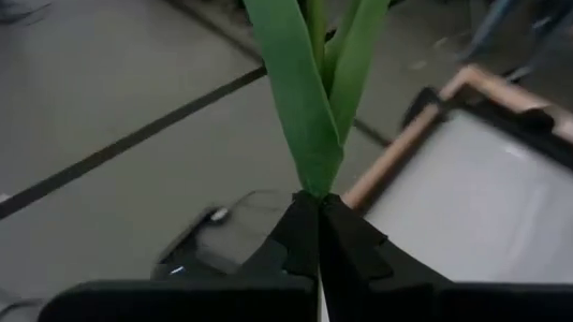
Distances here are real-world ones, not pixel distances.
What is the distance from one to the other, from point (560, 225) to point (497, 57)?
8.674 feet

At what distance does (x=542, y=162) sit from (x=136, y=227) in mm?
1254

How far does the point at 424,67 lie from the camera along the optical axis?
2462mm

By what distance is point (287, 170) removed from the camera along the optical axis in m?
1.608

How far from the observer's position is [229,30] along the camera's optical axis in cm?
235.4

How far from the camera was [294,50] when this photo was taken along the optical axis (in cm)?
9.6

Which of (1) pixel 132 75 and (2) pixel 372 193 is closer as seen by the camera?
(2) pixel 372 193

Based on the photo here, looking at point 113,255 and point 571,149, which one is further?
point 113,255

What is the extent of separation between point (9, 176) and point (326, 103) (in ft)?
5.493

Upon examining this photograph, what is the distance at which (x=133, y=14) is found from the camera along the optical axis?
7.499 feet

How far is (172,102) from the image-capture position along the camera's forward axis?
179.8 centimetres

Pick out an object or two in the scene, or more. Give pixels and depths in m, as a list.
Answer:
- long green leaves (298, 84): 0.097 m

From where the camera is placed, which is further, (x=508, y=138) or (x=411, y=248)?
(x=508, y=138)

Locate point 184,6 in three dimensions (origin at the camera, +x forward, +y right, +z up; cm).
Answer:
(246.1, -73.7, 110.7)

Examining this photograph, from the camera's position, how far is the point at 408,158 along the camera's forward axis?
0.562 meters

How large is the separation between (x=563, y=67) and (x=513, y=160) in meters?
2.819

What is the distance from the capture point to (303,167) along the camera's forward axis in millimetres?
103

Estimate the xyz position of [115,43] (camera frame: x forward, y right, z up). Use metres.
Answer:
(2.050, -1.022, 0.702)
